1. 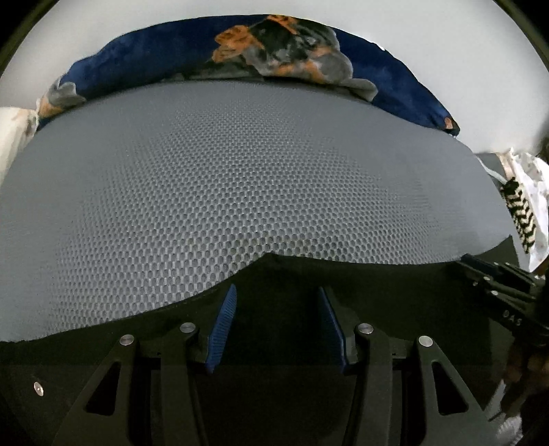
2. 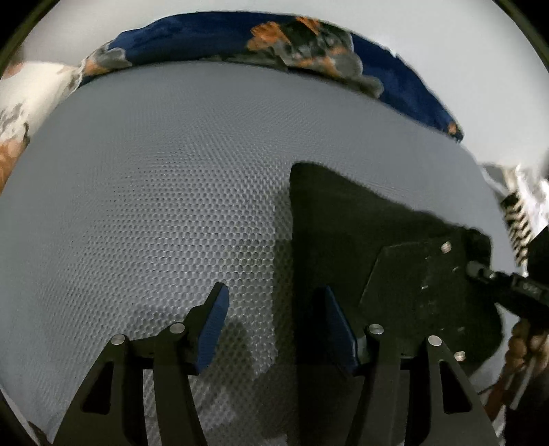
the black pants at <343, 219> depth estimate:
150 millimeters
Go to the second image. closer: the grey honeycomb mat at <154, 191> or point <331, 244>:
Point <331, 244>
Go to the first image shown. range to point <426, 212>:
206 millimeters
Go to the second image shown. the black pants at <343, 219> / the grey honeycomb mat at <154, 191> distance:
162 millimeters
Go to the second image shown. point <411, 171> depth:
266 millimeters
